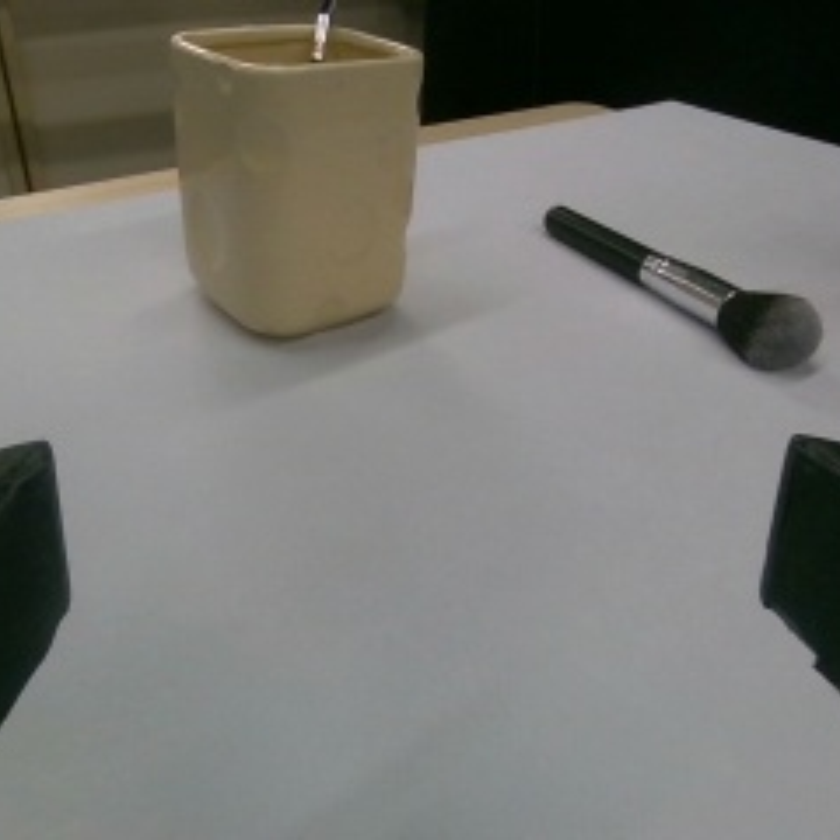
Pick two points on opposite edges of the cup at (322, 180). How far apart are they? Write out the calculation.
Physical size: about 9.4 cm
Opposite edges: (180, 180), (411, 180)
Size in pixels = 411 - 180 = 231 px
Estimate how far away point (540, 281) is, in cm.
38.1
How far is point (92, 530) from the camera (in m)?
0.230
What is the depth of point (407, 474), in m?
0.256
